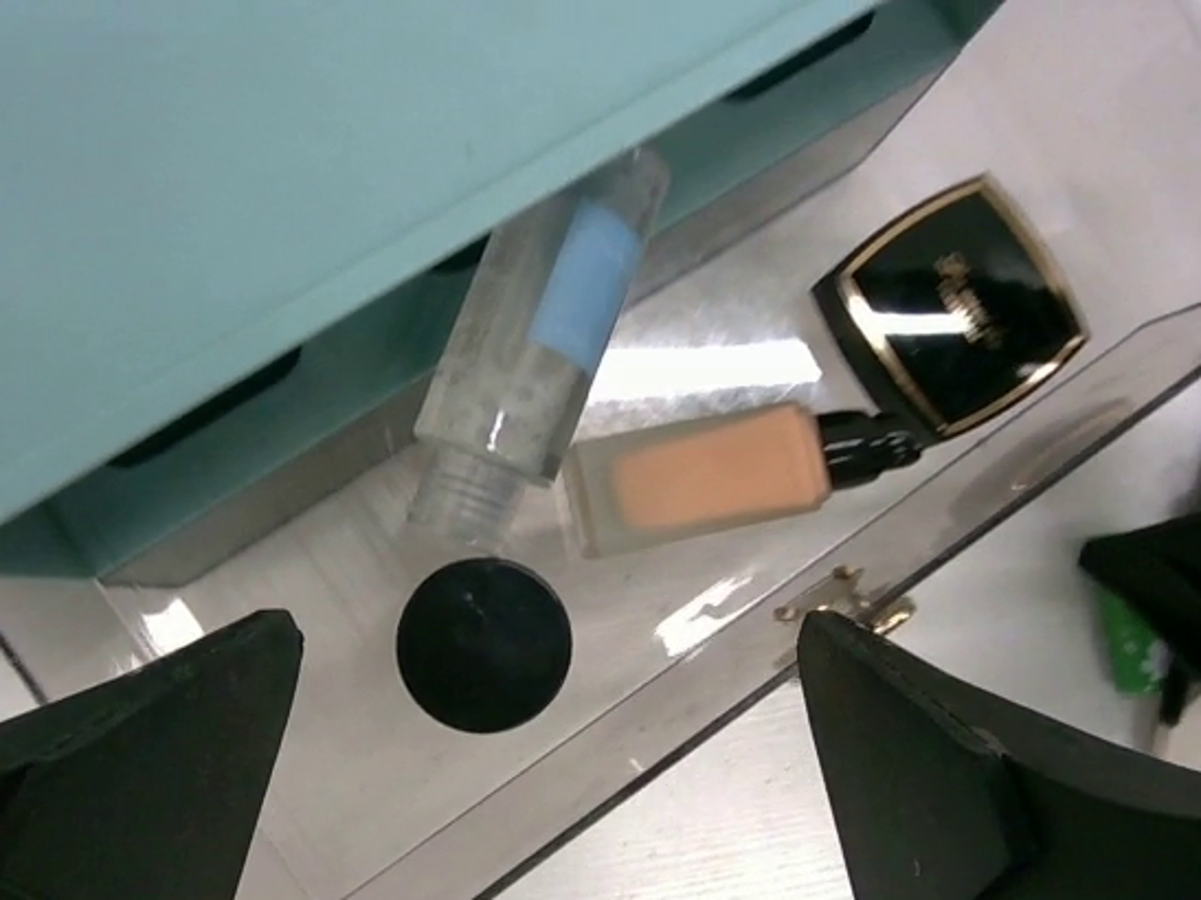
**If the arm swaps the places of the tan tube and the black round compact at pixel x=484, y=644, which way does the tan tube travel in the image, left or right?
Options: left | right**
left

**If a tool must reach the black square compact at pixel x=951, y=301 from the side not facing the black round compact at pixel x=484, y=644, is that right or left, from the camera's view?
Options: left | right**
right

